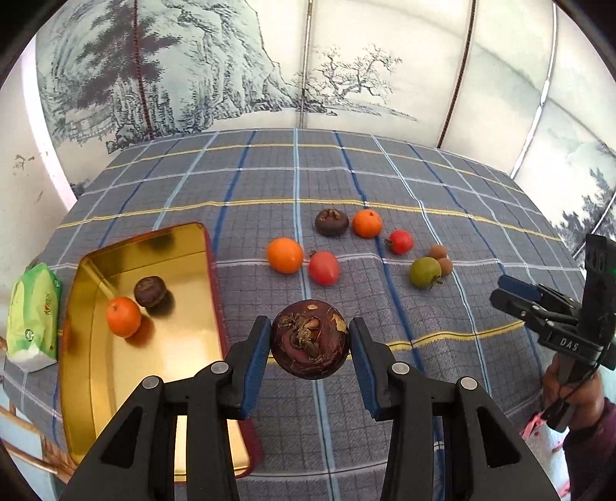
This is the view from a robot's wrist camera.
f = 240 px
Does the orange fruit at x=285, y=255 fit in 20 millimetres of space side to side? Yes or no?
No
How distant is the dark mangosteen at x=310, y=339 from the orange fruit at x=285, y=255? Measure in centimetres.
14.2 centimetres
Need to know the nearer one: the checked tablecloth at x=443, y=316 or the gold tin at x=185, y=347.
The gold tin
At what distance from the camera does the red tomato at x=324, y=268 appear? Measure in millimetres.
235 millimetres
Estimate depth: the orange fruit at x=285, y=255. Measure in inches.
9.3 inches
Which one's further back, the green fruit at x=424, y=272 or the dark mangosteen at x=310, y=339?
The green fruit
